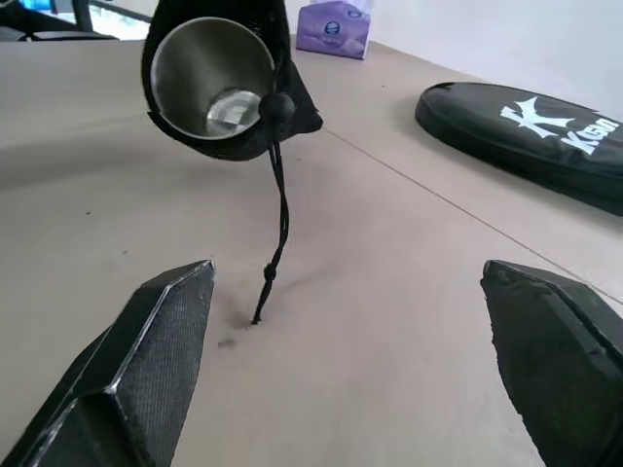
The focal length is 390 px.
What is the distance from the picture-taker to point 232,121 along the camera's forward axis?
20.8 cm

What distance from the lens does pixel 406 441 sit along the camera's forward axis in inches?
6.06

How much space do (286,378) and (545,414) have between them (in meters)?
0.12

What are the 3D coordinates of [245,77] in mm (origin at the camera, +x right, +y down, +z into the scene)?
(-34, -85, 206)

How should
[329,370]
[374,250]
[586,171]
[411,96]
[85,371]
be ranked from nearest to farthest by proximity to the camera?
[85,371], [329,370], [374,250], [586,171], [411,96]

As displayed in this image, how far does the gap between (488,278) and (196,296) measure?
0.07 metres

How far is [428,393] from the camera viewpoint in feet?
0.56

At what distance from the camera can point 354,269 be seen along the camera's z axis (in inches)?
9.06

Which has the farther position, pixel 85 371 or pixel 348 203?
pixel 348 203

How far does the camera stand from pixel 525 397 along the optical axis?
3.10 inches

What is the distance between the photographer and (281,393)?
0.16m

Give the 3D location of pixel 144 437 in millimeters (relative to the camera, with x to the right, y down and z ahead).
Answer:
(-27, 33, 62)

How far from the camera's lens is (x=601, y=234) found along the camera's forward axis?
11.77 inches

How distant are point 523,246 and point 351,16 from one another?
1.630ft

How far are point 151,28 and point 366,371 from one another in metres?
0.19

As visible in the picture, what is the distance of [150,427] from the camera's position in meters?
0.06

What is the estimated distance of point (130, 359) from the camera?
6.0 centimetres

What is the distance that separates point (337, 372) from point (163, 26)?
7.19 inches

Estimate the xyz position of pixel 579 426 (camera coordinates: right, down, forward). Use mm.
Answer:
(45, 32, 63)

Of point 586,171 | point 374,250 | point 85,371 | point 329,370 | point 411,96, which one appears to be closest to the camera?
point 85,371

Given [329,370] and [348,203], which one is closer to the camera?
[329,370]

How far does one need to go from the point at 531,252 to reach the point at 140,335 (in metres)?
0.28

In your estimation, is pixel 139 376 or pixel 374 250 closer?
pixel 139 376
